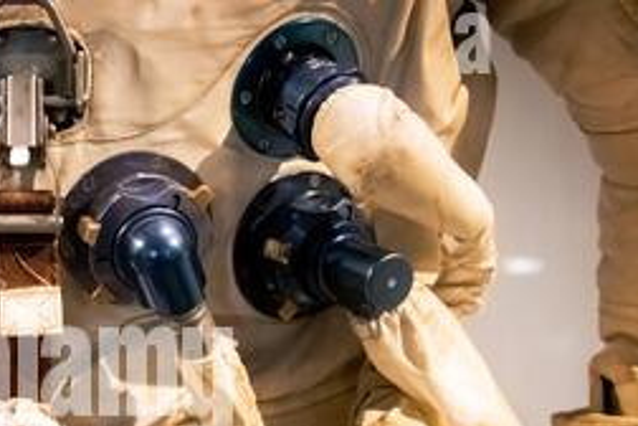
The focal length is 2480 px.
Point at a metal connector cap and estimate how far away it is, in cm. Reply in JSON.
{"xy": [315, 252], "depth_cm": 119.7}
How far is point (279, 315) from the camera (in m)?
1.236
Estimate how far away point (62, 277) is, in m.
1.202
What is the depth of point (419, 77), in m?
1.235
